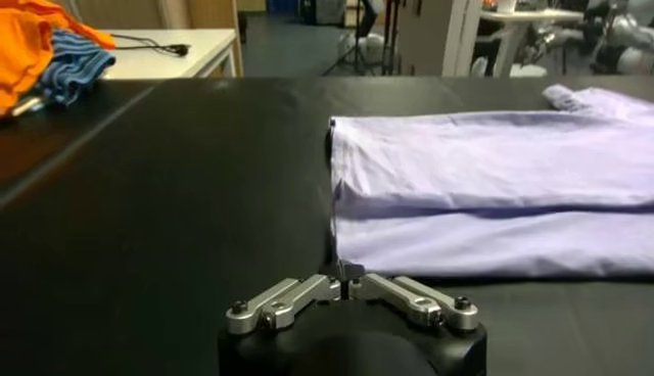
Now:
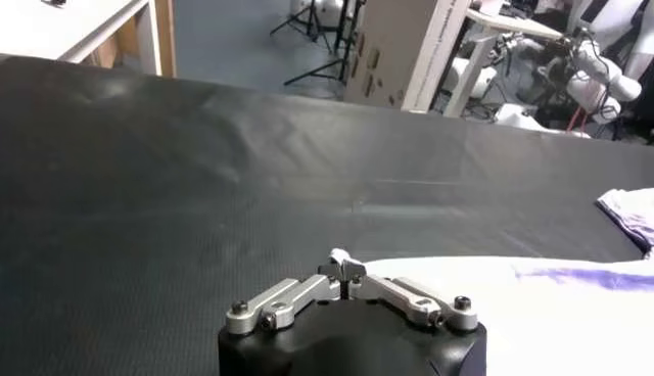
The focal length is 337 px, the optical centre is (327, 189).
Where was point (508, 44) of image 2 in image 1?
[546, 39]
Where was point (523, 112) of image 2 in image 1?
hidden
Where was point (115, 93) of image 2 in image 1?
[223, 86]
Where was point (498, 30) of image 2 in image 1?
[518, 23]
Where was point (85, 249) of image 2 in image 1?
[222, 136]
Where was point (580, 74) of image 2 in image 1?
[628, 51]
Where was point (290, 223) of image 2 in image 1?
[323, 124]
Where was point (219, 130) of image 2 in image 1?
[281, 95]
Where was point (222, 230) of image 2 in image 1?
[286, 128]
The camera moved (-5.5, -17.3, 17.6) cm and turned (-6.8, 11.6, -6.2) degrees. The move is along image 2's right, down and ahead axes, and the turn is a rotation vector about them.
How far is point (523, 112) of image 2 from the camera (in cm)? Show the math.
In image 1: hidden, so can't triangulate
Depth ≈ 196.7 cm
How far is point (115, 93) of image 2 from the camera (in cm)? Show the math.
In image 1: (223, 86)
Lens distortion: small
Without the rotation = (223, 86) rotated by (6.8, -11.6, 6.2) degrees = (151, 12)
Parallax in y = 12 − 93 = -81 px
Pixels from centre = 12 − 189 = -177 px
Depth = (focal length × move down − pixels from centre × move ahead) ÷ parallax = (337 × (-17.3) − (-177) × 17.6) ÷ (-81) = (-5830.1 − (-3115.2)) ÷ (-81) = -2714.9 ÷ (-81) = 33.5 cm
